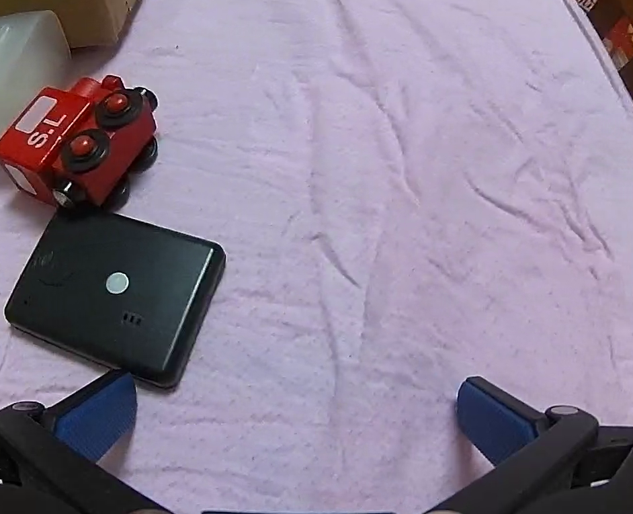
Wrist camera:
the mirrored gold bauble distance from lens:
No mirrored gold bauble in view
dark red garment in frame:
0
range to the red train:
154 millimeters
